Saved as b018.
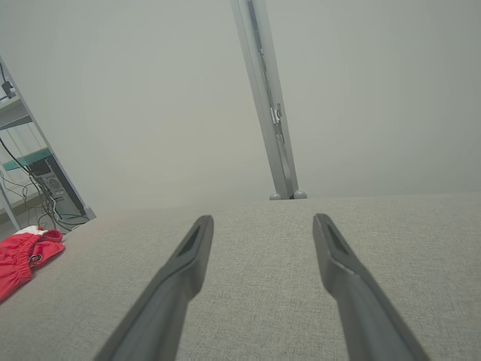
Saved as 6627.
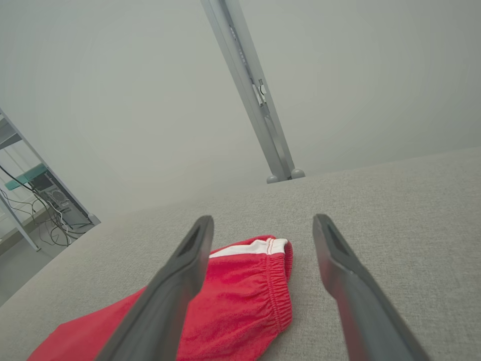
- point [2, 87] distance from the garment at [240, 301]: 1097 mm
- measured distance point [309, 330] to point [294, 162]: 567 mm
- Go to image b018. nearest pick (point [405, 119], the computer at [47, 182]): Point [405, 119]
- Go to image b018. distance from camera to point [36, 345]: 287 mm
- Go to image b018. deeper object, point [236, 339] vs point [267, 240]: Point [267, 240]
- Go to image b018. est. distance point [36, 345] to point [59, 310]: 45 mm
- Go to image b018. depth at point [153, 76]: 740 mm
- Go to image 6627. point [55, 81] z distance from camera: 781 mm
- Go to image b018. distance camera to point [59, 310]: 328 mm
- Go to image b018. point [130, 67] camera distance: 746 mm
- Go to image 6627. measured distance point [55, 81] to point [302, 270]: 917 mm
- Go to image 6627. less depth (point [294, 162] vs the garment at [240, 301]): The garment at [240, 301]
